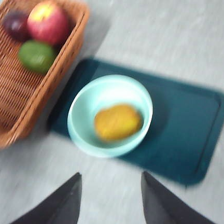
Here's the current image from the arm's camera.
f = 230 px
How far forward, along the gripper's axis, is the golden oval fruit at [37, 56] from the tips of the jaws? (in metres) 0.309
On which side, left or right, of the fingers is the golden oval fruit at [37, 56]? left
